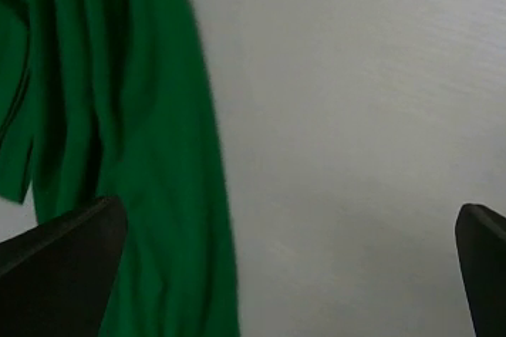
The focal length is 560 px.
Q: Would lining up on the green t-shirt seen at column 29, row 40 mean heading right? Format: JSON
A: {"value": false}
Q: How far forward, along the gripper's axis, is the green t-shirt from the tips of the jaws? (Unit: centimeters) Round it. Format: JSON
A: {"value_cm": 18}
